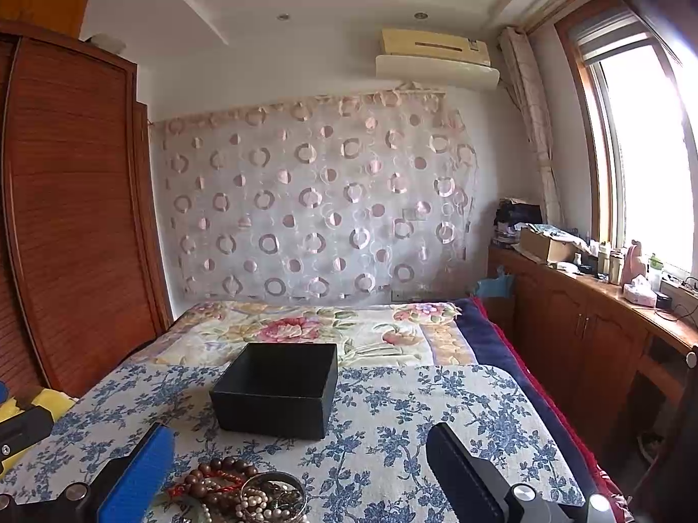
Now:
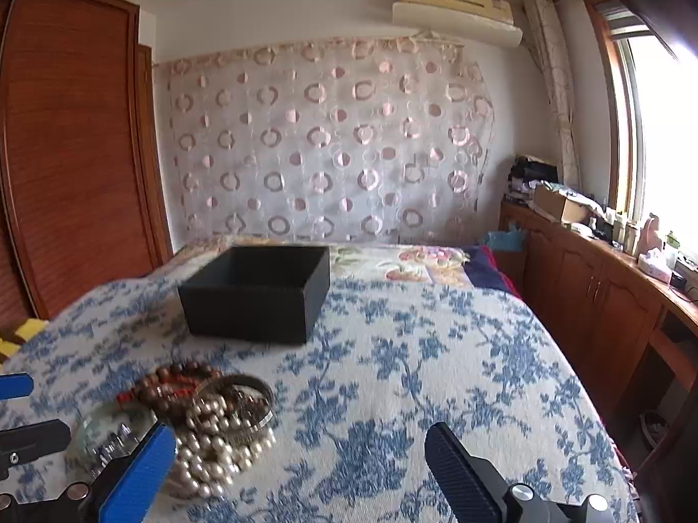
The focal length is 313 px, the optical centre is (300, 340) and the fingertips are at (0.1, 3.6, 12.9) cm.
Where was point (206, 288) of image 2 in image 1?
[235, 394]
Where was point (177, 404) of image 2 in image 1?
[226, 499]
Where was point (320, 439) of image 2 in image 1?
[343, 519]
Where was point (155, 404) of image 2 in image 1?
[204, 498]
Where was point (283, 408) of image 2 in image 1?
[311, 496]
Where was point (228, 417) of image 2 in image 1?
[270, 508]
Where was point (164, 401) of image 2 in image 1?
[213, 496]
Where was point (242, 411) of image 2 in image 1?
[280, 501]
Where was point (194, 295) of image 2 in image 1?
[224, 399]
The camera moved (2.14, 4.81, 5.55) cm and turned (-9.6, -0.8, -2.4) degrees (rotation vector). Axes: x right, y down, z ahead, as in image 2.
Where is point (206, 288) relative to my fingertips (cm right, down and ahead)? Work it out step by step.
Same point in image 1: (235, 394)
Lens distortion: too large to triangulate
Estimated depth ≈ 27.5 cm
Right of the camera ≈ -8.6 cm
Down from the camera ≈ -4.7 cm
Offset = (right, down, depth) − fingertips = (-8.6, -4.7, 27.5) − (0.1, 3.6, 12.9) = (-8.7, -8.3, 14.6) cm
Between the fingers? no
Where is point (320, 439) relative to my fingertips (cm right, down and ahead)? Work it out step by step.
Same point in image 1: (343, 519)
Lens distortion: too large to triangulate
Estimated depth ≈ 19.8 cm
Right of the camera ≈ 1.3 cm
Down from the camera ≈ 6.5 cm
Offset = (right, down, depth) − fingertips = (1.3, 6.5, 19.8) − (0.1, 3.6, 12.9) = (1.2, 2.9, 6.9) cm
Between the fingers? no
